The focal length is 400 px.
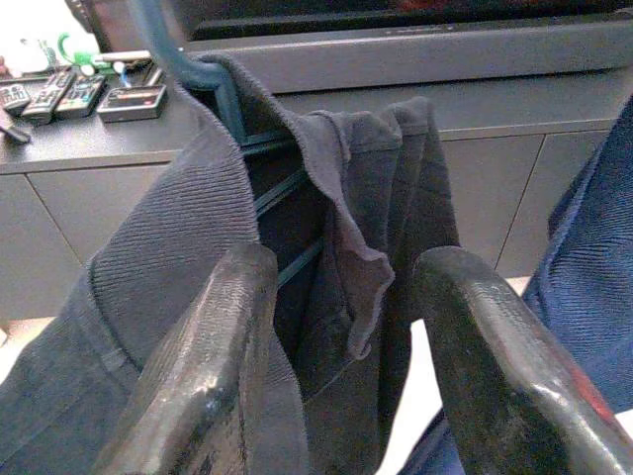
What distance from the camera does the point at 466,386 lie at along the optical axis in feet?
0.233

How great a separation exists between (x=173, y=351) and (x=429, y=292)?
55 mm

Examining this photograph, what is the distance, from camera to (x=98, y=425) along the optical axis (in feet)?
0.419

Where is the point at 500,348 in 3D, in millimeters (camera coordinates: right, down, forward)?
(27, 17, 61)

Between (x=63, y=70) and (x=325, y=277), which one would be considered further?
(x=63, y=70)

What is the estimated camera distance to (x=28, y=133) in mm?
602

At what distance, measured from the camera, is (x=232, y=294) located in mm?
69

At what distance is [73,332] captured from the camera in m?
0.120

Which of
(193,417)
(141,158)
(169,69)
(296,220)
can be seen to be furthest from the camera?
(141,158)

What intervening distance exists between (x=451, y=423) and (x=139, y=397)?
2.31 inches

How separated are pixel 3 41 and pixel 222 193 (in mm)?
961

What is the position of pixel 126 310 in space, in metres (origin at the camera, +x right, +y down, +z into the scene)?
(-0.057, 0.022, 0.116)

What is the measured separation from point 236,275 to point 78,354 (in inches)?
3.25

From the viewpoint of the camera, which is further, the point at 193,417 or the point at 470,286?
the point at 470,286

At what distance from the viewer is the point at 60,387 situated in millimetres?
127

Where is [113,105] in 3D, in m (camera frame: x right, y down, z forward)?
(-0.322, -0.200, 0.615)

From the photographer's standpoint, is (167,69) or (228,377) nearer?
(228,377)

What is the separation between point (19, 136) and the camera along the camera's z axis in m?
0.577

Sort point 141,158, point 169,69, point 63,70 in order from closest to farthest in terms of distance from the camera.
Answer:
point 169,69, point 141,158, point 63,70

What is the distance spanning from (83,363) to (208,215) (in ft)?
0.209

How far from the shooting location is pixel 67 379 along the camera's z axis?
12.6 centimetres

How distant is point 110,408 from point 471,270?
0.118 m

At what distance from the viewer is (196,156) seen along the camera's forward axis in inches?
4.46
